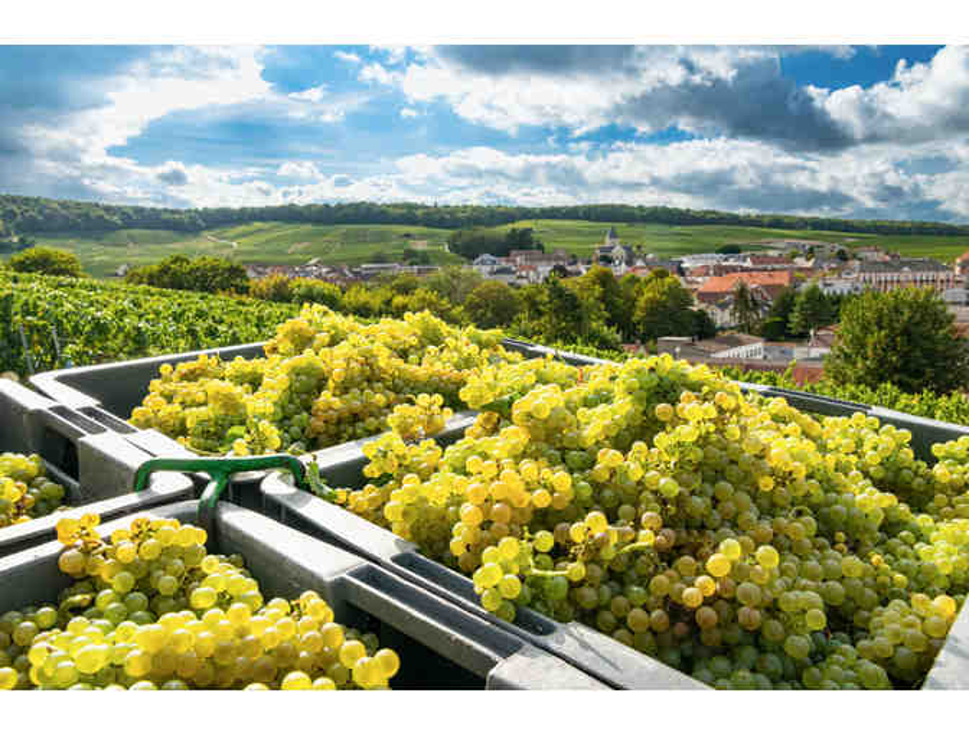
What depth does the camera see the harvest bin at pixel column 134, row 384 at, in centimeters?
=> 102.8 cm
